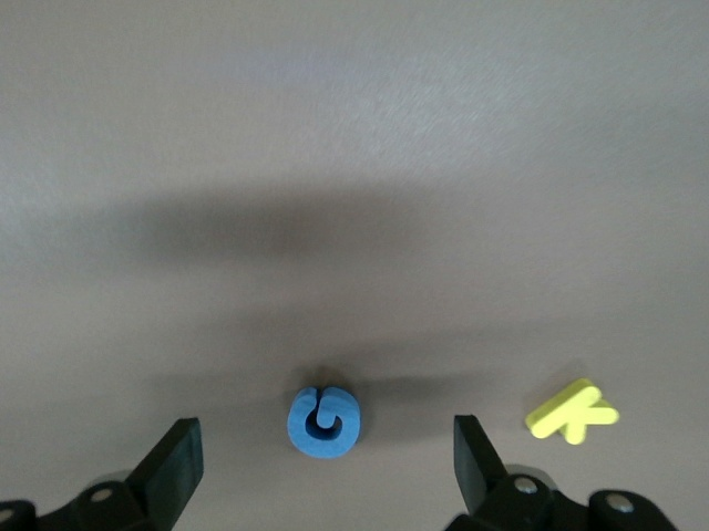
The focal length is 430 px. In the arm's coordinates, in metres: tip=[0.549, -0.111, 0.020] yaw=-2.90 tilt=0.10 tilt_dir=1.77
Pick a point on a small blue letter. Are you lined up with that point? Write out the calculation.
Small blue letter: pixel (324, 419)
Going straight down, the gripper lands at: (331, 398)
Offset right in the image: about -0.003 m
Offset up in the image: about -0.009 m
Image right, in the arm's axes = (cos(yaw), sin(yaw)) = (cos(-2.90), sin(-2.90)) = (-0.971, -0.239)
Image up, in the arm's axes = (-sin(yaw), cos(yaw)) = (0.239, -0.971)
Move = offset right * image right + offset up * image up = -0.003 * (-0.971, -0.239) + (-0.009) * (0.239, -0.971) = (0.001, 0.009) m
New position = tip + move = (0.549, -0.111) + (0.001, 0.009) = (0.550, -0.102) m
Length of the move = sqrt(0.001^2 + 0.009^2) = 0.009 m
Lined up (within 0.02 m)? 0.009 < 0.02, so yes
